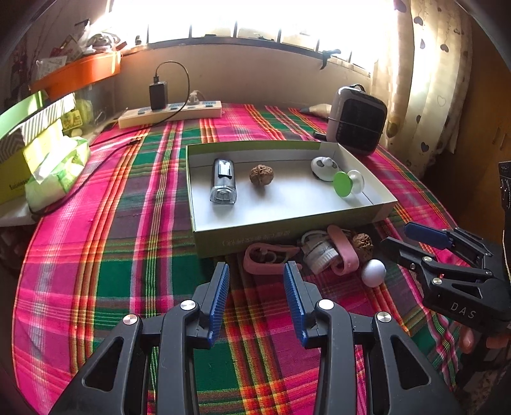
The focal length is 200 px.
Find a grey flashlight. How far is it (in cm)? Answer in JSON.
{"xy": [223, 185], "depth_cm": 19.7}
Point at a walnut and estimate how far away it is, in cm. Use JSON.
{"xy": [261, 174], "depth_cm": 21.8}
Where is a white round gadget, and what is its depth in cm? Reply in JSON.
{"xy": [324, 166], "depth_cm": 26.1}
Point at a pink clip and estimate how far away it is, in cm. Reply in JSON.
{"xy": [264, 257], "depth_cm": 15.6}
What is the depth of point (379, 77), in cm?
41.8
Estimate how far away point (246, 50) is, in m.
0.44
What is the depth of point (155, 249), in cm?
16.2
